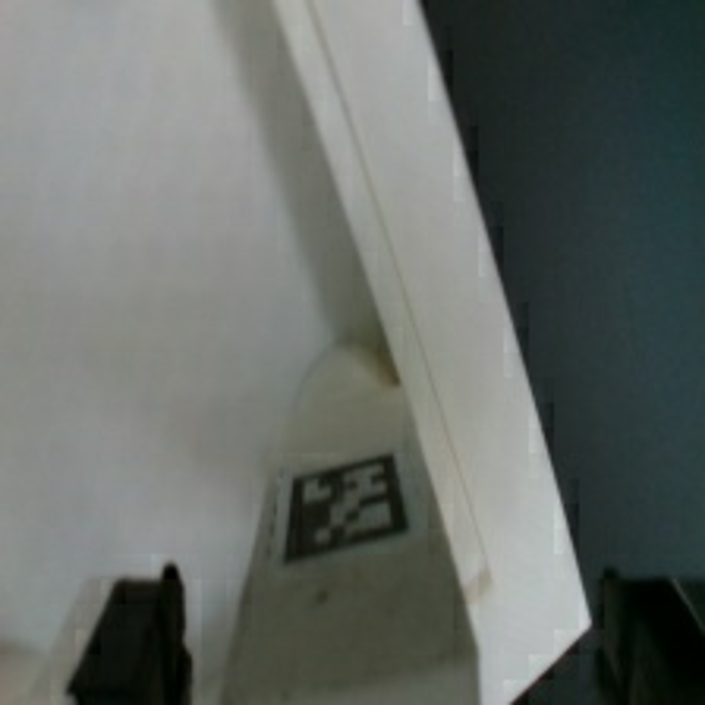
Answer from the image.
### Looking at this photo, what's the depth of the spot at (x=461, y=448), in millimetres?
Approximately 120 mm.

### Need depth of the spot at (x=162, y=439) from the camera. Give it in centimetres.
Roughly 14.2 cm.

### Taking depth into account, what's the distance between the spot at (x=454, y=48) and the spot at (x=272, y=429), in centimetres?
~7.8 cm

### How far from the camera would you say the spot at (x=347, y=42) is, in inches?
Depth: 4.2 in.

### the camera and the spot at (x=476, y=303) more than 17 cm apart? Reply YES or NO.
NO

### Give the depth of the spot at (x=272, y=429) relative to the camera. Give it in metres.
Its depth is about 0.143 m.

